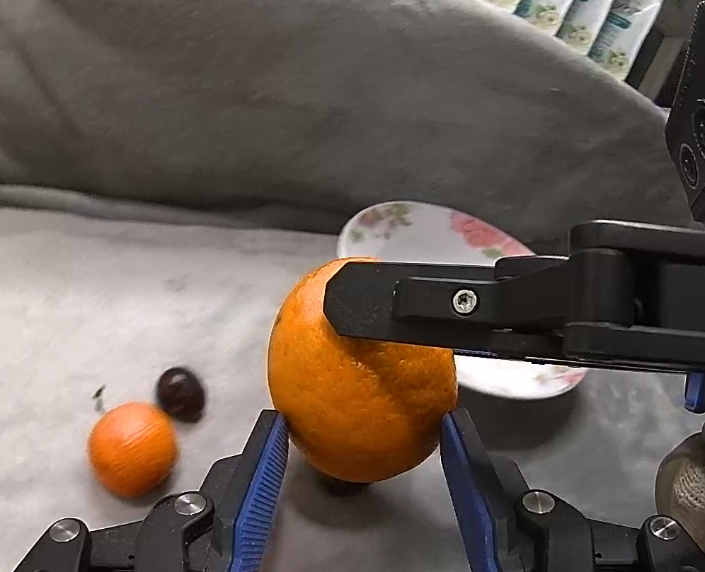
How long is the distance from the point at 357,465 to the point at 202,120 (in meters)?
0.211

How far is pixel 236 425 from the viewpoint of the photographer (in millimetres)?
181

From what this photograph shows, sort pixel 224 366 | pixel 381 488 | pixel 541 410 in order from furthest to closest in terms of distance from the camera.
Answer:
pixel 541 410 → pixel 224 366 → pixel 381 488

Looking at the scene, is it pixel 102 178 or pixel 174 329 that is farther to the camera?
pixel 102 178

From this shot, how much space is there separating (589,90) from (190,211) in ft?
1.029

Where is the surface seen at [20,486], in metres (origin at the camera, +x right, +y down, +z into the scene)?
(-0.135, 0.078, 0.123)

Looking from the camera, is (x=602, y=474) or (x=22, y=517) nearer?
(x=22, y=517)

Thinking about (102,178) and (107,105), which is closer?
(107,105)

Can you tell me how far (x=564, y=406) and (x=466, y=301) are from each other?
22.1 cm

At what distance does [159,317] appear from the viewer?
212mm

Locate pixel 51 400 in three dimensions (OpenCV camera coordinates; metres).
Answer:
(-0.136, 0.049, 0.157)

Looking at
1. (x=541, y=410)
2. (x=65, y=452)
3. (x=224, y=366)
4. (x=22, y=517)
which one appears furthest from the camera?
(x=541, y=410)

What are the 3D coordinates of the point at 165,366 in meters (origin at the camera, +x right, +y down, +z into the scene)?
(-0.089, 0.038, 0.192)

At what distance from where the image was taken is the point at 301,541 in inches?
5.90

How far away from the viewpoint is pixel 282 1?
19.8cm

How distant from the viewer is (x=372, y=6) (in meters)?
0.211

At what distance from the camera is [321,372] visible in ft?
0.375

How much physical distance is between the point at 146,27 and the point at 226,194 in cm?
12.6

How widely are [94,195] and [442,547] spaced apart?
298mm

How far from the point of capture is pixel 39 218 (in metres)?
0.235

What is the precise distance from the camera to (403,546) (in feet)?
0.519

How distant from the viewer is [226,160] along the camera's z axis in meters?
0.257

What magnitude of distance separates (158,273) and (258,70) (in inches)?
5.10
